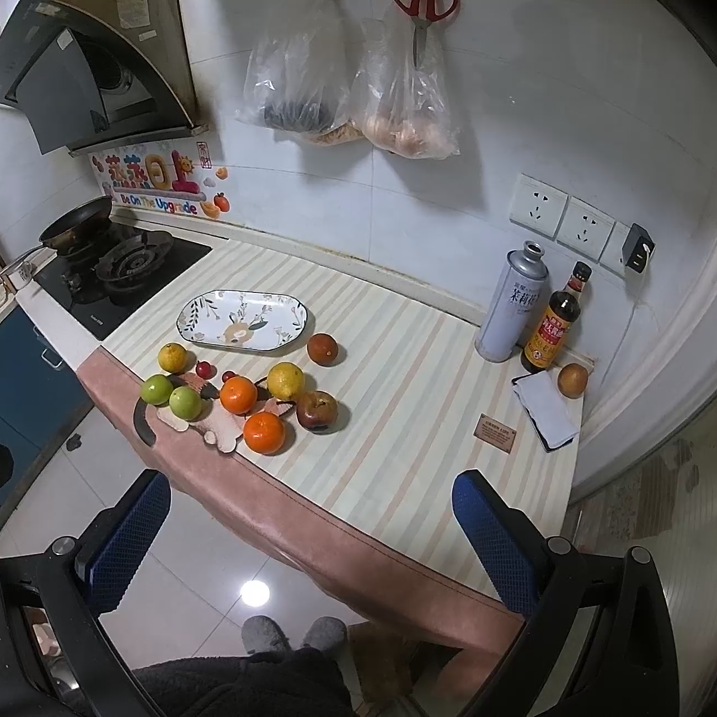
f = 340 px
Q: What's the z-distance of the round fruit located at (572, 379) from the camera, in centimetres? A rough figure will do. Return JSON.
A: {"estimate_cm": 51}
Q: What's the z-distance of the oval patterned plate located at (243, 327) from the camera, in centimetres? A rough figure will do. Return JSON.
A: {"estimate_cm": 69}
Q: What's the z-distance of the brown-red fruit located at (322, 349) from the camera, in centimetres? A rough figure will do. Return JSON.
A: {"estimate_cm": 59}
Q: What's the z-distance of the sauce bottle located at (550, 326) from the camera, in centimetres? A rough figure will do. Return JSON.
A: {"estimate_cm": 49}
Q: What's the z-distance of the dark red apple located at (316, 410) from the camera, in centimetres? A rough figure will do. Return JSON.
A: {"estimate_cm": 51}
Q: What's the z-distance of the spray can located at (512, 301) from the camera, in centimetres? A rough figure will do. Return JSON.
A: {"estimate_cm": 49}
